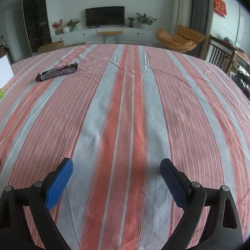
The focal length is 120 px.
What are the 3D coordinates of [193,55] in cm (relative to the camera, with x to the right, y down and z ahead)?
(133.8, -133.4, 171.2)

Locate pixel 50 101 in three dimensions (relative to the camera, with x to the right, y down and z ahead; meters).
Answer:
(-0.127, -0.041, 0.173)

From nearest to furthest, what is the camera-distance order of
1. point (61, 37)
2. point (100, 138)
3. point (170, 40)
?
point (100, 138)
point (170, 40)
point (61, 37)

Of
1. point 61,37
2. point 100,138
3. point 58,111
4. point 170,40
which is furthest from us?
point 61,37

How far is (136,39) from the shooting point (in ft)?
6.62

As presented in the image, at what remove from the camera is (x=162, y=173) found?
10.6cm

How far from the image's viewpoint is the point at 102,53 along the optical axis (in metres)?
0.32

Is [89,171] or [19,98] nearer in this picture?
[89,171]

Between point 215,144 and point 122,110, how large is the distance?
148 mm

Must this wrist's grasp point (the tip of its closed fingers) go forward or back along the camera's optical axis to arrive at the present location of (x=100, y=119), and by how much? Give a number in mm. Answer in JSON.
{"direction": "forward", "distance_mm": 24}

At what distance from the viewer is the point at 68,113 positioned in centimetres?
15.7

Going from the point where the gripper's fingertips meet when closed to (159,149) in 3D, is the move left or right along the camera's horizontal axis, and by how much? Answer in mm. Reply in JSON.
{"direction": "right", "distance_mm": 49}

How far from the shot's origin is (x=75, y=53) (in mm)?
339

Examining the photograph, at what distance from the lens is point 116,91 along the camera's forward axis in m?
0.19

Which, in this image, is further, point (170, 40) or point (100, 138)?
point (170, 40)

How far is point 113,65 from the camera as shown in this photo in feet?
0.86

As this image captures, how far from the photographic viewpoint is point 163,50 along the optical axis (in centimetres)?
40.1

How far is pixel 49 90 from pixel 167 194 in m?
0.26

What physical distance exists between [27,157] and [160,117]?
0.19 metres

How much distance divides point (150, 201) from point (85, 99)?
16.4 cm

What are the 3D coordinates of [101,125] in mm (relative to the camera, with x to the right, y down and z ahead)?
(-29, 0, 147)

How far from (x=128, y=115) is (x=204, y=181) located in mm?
130

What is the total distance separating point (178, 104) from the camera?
0.597 ft

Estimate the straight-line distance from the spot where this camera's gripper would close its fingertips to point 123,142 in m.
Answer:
0.02

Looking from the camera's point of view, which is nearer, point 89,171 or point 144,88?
point 89,171

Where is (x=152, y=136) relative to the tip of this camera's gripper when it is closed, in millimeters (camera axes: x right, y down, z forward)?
(42, -26, 12)

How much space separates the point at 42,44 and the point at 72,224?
11.582 ft
